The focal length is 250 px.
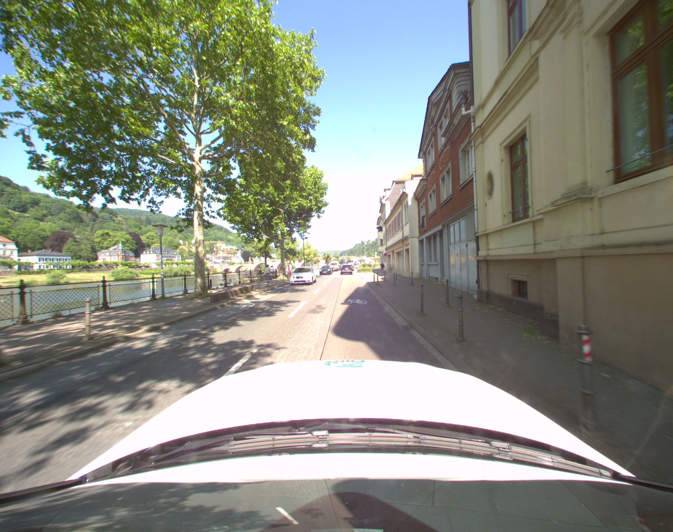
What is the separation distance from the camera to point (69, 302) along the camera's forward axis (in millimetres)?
8759

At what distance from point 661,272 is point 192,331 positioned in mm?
7990

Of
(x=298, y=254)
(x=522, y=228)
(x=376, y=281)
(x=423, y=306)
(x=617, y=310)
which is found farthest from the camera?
(x=298, y=254)

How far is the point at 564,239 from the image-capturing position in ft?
12.9

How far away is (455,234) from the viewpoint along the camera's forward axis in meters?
12.7

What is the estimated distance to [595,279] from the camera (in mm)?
3406

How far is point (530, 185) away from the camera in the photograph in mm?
5691

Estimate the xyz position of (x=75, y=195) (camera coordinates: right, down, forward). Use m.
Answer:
(-11.73, -3.00, 11.11)

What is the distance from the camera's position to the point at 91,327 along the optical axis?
21.8ft

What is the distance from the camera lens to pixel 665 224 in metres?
2.70

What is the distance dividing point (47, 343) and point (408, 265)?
2379 cm

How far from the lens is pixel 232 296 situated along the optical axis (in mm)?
12207

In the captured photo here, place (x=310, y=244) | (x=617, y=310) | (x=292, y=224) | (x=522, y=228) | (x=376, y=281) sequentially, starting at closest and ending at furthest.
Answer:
(x=617, y=310) → (x=522, y=228) → (x=376, y=281) → (x=292, y=224) → (x=310, y=244)

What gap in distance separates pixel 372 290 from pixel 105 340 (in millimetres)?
11110

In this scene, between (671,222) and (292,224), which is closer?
(671,222)

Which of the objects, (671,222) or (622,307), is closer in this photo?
(671,222)

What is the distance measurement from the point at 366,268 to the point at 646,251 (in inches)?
1636

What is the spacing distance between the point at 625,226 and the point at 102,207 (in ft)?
57.6

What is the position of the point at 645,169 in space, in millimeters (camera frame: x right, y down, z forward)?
(3667, -1130, 3031)

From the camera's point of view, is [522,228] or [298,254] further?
[298,254]

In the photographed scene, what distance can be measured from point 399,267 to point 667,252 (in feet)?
93.4

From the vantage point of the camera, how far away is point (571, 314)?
383cm

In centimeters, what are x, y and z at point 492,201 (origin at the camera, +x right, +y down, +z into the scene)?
(463, -191, 772)
